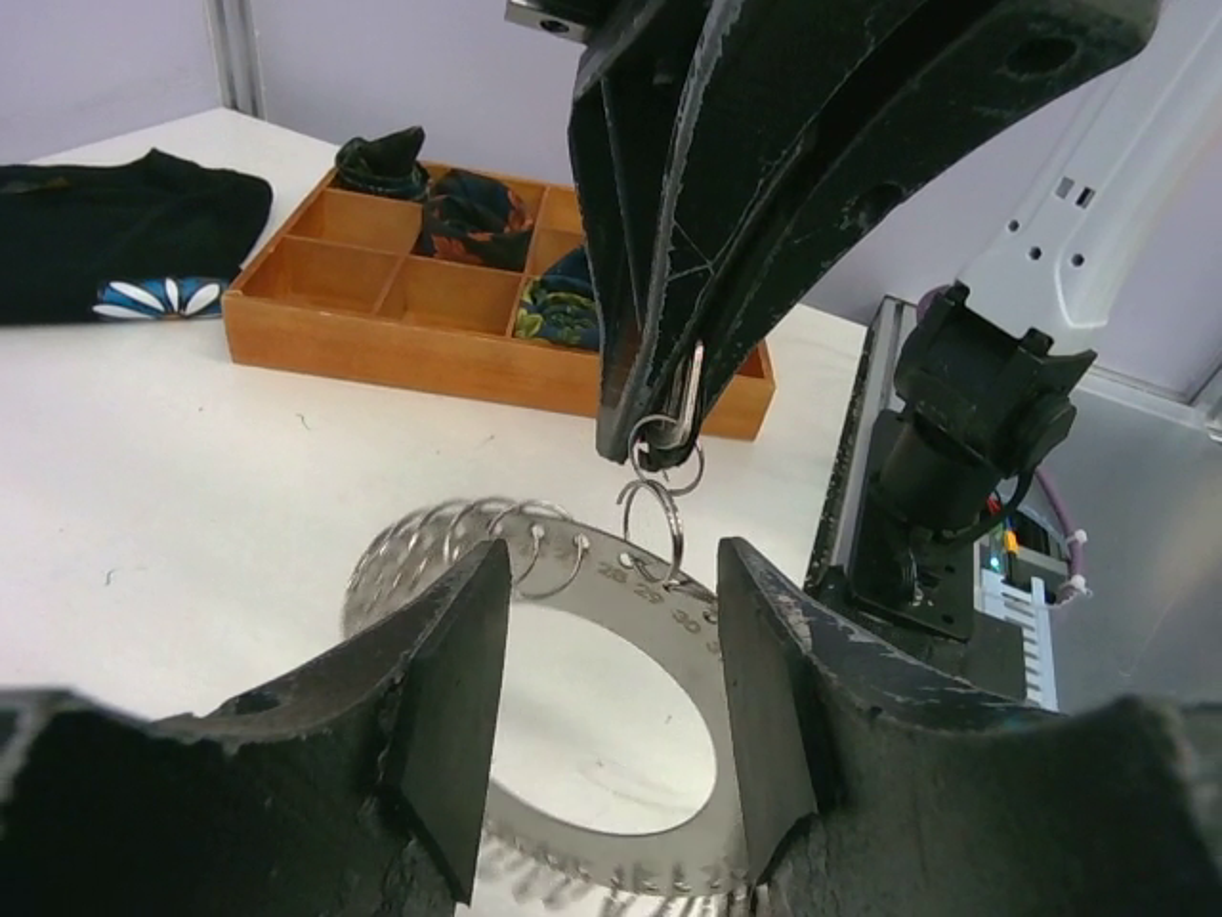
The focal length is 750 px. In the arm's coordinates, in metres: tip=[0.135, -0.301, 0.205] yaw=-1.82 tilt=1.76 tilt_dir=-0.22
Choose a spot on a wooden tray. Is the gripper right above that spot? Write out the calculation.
Wooden tray: pixel (354, 325)
Spot straight below the gripper: (610, 553)
Error right in the picture ≈ -0.140 m
Error up in the picture ≈ 0.297 m
Picture right, in the arm's axes = (cos(yaw), sin(yaw)) = (cos(-1.82), sin(-1.82)) = (-0.247, -0.969)
Picture up, in the arm's axes = (-sin(yaw), cos(yaw)) = (0.969, -0.247)
Move = error right · picture right + error up · picture up = -0.140 · (-0.247, -0.969) + 0.297 · (0.969, -0.247) = (0.322, 0.062) m
Goal = tip + move = (0.135, -0.301) + (0.322, 0.062) = (0.457, -0.239) m
Length of the move = √(0.322² + 0.062²) = 0.328 m
Lined up (within 0.02 m)? 0.328 ≥ 0.02, so no
